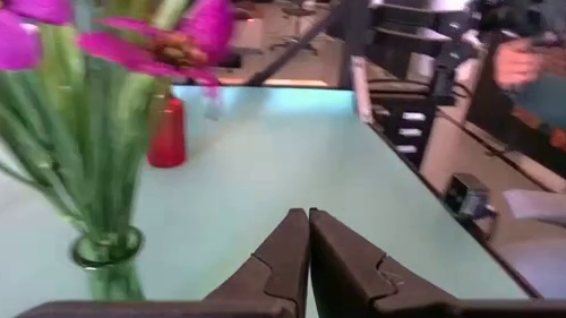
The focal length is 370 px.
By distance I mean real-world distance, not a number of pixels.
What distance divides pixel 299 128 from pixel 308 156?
0.107 m

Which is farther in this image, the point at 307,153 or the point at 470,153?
the point at 470,153

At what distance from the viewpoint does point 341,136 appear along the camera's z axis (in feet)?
2.159

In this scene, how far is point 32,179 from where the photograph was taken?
0.171m

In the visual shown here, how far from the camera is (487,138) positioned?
2.918 metres

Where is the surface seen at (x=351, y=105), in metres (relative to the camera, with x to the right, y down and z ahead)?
(0.145, -0.113, 0.782)

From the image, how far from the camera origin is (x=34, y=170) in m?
0.167

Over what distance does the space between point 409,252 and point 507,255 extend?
112mm

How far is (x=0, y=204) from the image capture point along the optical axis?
0.409 meters

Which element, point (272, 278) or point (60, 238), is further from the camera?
point (60, 238)

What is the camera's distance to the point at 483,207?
434 mm

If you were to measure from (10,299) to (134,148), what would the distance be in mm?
242

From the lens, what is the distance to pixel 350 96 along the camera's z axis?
0.787 m

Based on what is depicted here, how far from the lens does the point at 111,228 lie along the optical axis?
18.0 cm

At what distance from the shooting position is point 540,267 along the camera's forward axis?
15.98 inches

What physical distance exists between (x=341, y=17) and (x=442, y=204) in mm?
449

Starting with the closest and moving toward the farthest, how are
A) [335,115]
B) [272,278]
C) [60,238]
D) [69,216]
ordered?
1. [272,278]
2. [69,216]
3. [60,238]
4. [335,115]

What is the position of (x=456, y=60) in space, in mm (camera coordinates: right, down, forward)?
(389, -220, 825)

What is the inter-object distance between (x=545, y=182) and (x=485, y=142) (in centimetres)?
59.9

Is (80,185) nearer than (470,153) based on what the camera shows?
Yes

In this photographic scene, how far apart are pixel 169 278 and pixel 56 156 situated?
0.208 meters

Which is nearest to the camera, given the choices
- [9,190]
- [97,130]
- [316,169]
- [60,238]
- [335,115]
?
[97,130]

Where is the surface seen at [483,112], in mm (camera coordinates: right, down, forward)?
(1613, -373, 2962)
